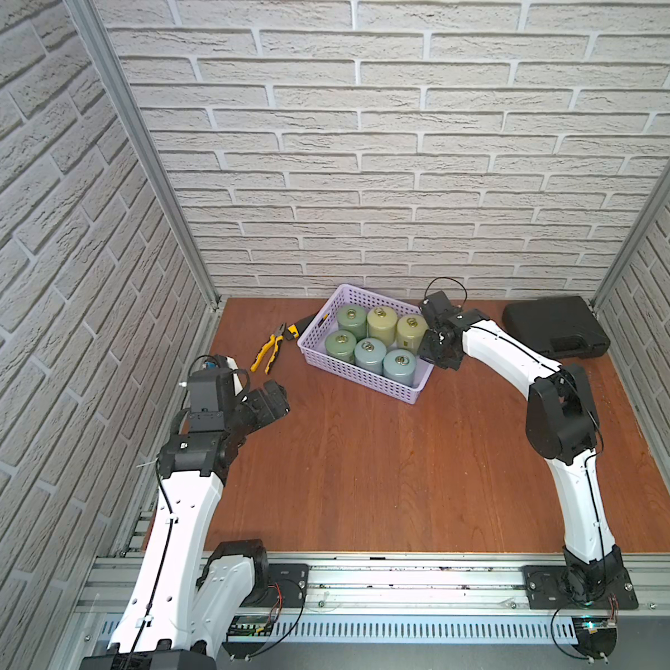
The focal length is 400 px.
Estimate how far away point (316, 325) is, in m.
1.073
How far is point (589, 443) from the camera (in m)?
0.608
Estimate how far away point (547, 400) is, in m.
0.573
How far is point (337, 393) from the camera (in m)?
1.024
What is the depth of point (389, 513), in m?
0.843
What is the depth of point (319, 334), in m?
1.099
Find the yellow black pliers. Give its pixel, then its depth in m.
(283, 333), 1.128 m
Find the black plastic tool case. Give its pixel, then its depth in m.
(564, 328), 1.089 m
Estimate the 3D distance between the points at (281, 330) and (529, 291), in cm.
75.9
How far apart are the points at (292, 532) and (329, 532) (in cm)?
7.4
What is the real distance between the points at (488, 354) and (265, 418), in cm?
39.5
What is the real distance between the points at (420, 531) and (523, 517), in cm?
21.6
